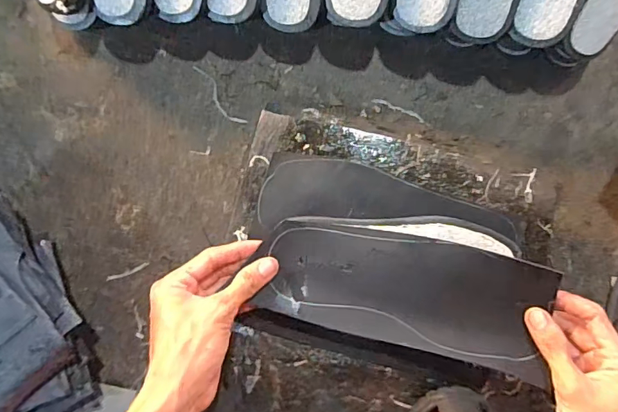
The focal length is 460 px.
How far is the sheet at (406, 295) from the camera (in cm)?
42.4
